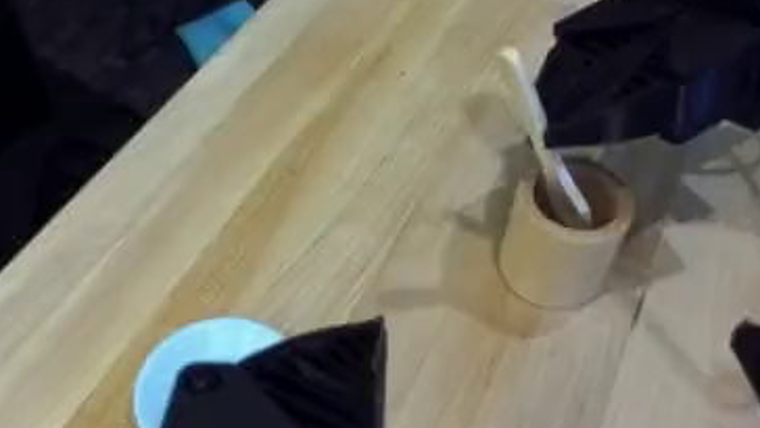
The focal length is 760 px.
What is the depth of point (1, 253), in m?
1.104
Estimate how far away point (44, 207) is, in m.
1.147
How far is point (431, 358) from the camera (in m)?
0.388
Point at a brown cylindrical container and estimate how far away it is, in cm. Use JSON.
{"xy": [556, 257], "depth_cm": 37.8}
